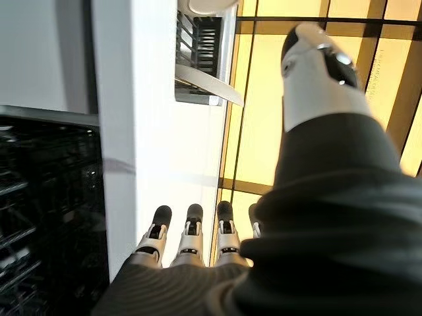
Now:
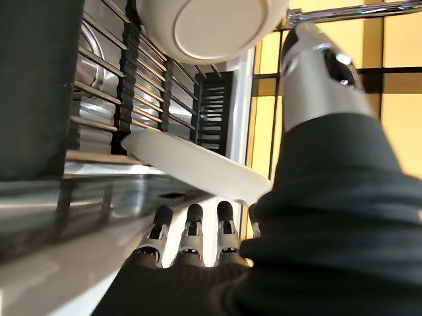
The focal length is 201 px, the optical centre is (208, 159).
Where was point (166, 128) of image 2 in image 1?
[179, 62]
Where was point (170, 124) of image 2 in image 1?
[180, 59]
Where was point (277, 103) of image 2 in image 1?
[254, 40]
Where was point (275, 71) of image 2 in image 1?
[254, 15]
